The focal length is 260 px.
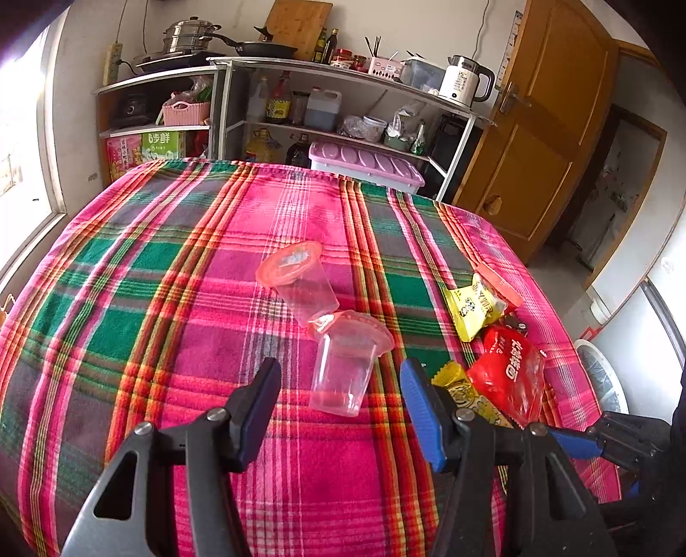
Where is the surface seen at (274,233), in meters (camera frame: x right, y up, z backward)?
(-0.058, 0.054, -0.226)

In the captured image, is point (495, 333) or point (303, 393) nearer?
point (303, 393)

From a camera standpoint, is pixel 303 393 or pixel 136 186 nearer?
pixel 303 393

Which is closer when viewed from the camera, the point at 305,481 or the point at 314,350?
the point at 305,481

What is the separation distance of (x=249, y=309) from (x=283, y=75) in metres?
1.311

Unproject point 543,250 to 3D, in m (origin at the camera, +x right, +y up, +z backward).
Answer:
(1.952, 0.426, -1.948)

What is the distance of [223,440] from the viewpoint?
2.56 inches

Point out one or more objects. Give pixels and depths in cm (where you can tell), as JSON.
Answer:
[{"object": "lilac-lidded box", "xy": [365, 165], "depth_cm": 105.7}, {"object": "wooden door", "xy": [548, 128]}, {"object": "plaid tablecloth", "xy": [150, 300], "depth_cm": 14.5}, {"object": "kettle", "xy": [464, 84], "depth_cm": 70.5}]

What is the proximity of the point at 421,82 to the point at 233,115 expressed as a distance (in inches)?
34.39

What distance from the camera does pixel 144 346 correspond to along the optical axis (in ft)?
0.405

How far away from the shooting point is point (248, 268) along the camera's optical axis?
0.619 feet

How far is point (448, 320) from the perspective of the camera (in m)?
0.202

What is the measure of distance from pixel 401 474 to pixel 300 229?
0.211 meters

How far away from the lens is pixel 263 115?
3.449ft

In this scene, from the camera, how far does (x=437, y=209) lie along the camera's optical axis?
353 millimetres

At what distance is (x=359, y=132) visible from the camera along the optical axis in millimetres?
1112

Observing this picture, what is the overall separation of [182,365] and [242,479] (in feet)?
0.230

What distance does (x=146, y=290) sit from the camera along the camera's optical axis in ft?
0.490
